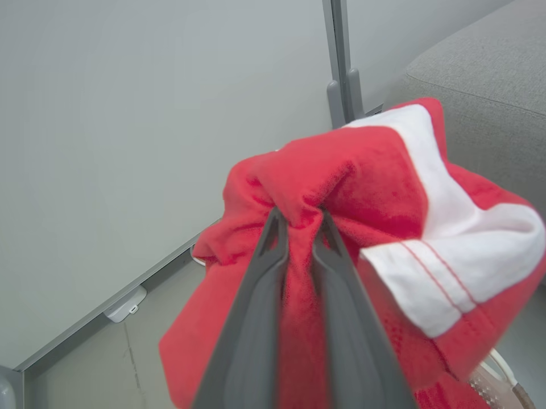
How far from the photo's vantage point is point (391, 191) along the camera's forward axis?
8.4 cm

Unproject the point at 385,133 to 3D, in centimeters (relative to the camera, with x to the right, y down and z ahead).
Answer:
(3.8, -2.4, 8.9)

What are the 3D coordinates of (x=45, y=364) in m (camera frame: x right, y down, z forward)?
(-0.521, 0.369, 0.684)

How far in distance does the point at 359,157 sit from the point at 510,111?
0.388 metres

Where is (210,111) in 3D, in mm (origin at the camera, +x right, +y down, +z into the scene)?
(-122, -187, 566)

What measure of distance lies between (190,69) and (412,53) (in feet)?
2.323

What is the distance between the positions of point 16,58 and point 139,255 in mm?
402

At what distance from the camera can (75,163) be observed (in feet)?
1.599

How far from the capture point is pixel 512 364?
0.396 meters

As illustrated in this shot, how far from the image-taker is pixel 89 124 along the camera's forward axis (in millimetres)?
469

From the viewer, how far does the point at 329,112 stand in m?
0.750

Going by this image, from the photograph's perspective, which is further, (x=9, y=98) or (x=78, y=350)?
(x=78, y=350)

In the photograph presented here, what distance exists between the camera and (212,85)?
0.542 m

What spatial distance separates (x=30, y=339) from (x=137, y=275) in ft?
0.732

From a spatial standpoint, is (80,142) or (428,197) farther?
(80,142)

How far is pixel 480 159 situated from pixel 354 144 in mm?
400

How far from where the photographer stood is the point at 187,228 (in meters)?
0.677

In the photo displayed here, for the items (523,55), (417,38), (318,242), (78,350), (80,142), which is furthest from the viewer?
(417,38)

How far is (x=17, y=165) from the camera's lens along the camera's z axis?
0.446 meters

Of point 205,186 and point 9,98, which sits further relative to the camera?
point 205,186

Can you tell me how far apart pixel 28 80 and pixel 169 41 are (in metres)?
0.204

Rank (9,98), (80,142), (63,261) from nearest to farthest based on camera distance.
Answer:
(9,98) < (80,142) < (63,261)

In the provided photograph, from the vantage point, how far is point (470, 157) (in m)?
0.382
